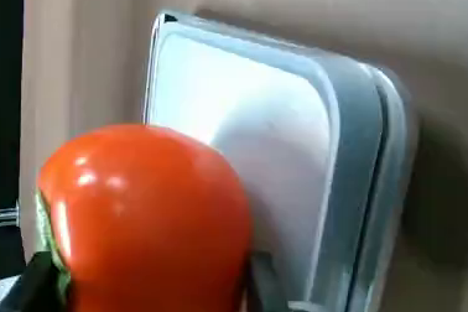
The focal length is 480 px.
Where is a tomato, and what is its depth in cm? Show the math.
Location: (141, 251)
Edges: (65, 270), (249, 243)
Apparent size = sqrt((249 - 65)^2 + (270 - 243)^2) = 186 px
True size ≈ 5.4 cm
Distance from the camera = focal length * true size / apparent size = 480 * 5.4 / 186 = 13.9 cm
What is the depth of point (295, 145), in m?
0.143
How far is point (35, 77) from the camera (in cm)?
102.8
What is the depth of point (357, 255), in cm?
13.5
